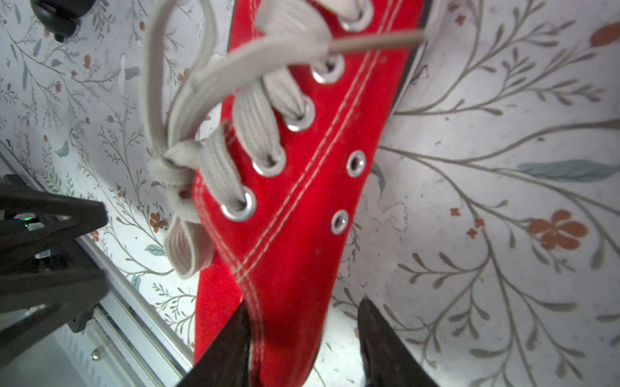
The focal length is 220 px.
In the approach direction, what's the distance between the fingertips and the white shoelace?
0.011 m
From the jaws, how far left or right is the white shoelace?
left: 0.004 m
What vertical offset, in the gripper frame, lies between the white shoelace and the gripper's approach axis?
up: 0.096 m
